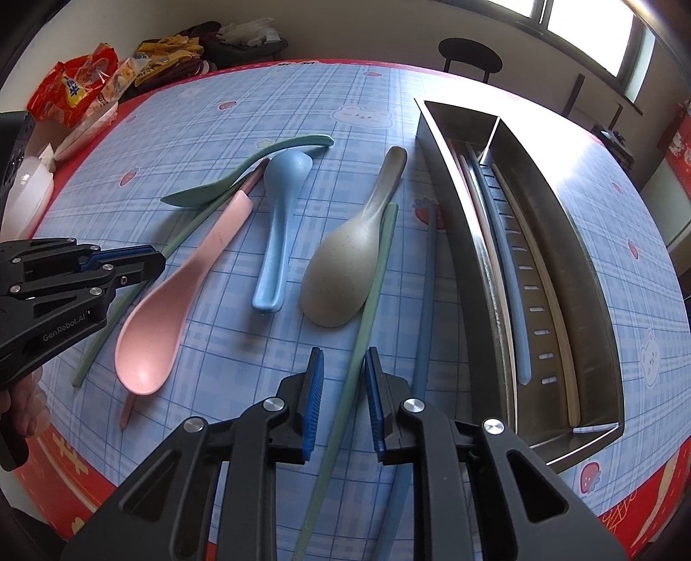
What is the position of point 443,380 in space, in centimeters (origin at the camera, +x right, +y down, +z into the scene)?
(5.1, 4.8, 12.5)

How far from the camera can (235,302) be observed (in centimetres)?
14.4

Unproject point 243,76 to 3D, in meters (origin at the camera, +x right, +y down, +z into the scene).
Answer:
(-0.177, -0.371, 0.332)

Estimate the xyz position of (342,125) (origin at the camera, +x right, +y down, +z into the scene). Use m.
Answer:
(-0.002, -0.162, 0.230)

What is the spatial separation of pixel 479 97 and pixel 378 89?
172 mm

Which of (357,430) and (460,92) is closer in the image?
(357,430)

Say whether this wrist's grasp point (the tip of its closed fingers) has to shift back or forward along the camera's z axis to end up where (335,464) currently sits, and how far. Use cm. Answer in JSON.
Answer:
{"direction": "back", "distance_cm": 2.3}

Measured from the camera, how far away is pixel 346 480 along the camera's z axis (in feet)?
0.337

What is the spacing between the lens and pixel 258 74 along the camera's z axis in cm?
32.8

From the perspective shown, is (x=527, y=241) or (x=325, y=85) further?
(x=325, y=85)

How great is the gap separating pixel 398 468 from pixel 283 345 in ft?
0.284

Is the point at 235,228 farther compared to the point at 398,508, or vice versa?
the point at 235,228

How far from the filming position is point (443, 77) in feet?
1.086

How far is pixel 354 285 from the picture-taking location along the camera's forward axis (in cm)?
13.6

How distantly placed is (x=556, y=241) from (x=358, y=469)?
0.191 metres

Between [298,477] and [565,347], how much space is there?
176 mm

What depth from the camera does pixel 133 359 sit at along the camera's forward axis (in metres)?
0.102

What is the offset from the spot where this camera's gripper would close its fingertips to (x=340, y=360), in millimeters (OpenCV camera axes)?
(-3, 1, 1)

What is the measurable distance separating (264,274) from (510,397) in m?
0.133

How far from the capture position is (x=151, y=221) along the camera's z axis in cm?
17.6

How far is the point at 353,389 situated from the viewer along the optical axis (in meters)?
0.124

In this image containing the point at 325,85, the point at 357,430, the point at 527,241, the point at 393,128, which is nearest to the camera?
the point at 357,430

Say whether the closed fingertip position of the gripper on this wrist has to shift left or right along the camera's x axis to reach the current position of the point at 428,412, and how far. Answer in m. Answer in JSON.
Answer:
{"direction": "right", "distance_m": 0.025}

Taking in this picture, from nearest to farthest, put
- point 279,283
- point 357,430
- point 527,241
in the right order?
point 357,430, point 279,283, point 527,241

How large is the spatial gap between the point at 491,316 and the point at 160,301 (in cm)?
16.4

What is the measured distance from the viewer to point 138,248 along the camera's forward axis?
0.469 feet

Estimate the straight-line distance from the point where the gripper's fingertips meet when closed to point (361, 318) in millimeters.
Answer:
24
